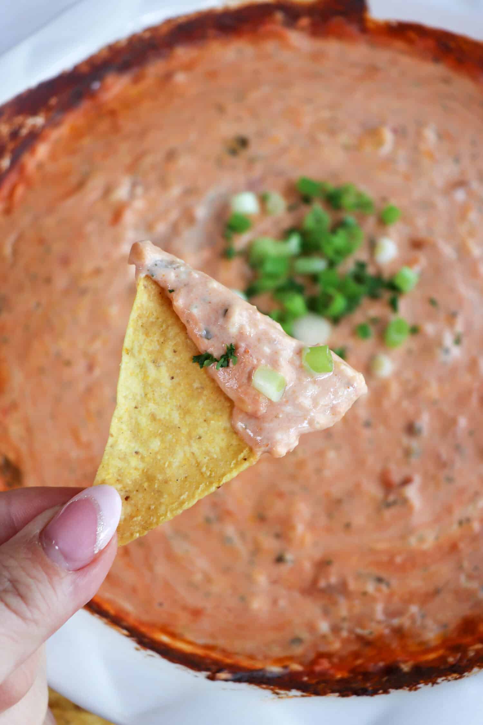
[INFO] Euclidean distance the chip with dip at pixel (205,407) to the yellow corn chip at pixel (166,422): 0.8cm
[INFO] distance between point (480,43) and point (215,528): 15.8cm
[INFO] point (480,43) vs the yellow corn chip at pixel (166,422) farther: Point (480,43)
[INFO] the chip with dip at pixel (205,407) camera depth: 19.0cm
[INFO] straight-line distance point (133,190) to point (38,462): 8.2cm
